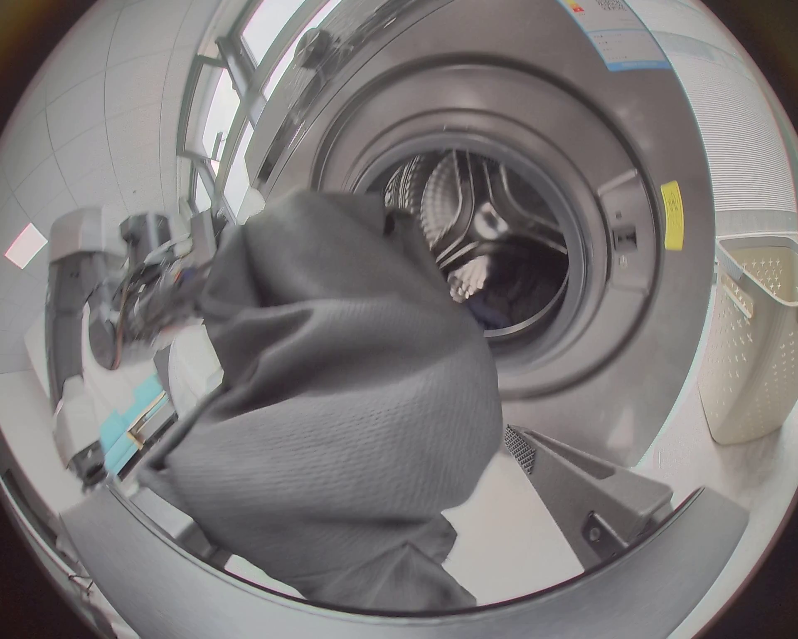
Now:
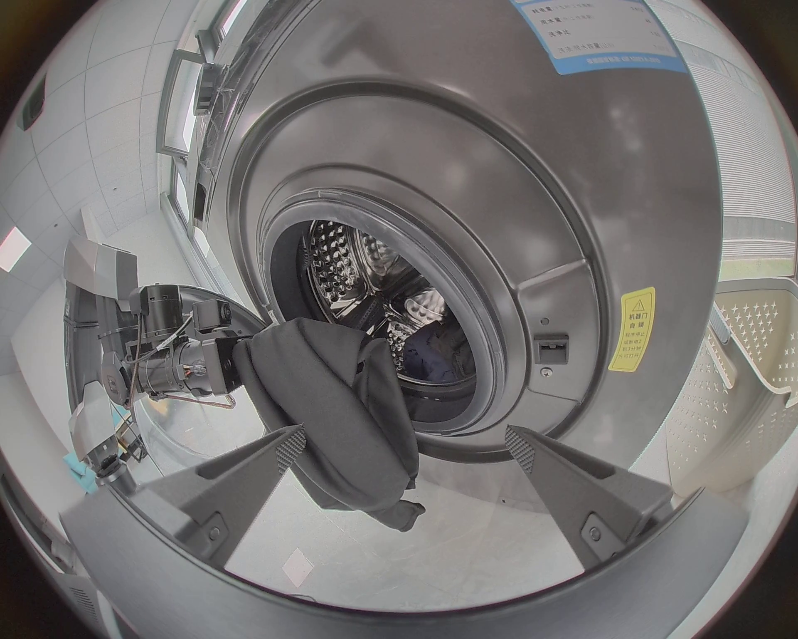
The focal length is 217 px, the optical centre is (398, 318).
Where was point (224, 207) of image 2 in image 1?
[310, 154]
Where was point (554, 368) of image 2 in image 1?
[628, 256]
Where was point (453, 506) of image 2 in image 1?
[504, 479]
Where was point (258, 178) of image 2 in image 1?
[369, 119]
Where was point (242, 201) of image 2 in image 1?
[340, 144]
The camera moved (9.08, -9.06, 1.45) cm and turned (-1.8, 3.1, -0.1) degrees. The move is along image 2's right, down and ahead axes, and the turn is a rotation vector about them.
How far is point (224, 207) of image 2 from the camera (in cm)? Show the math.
Match in image 1: (310, 154)
Lens distortion: too large to triangulate
Estimated depth ≈ 21.3 cm
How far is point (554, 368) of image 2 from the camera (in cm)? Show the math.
Match in image 1: (628, 256)
Lens distortion: too large to triangulate
Estimated depth ≈ 12.5 cm
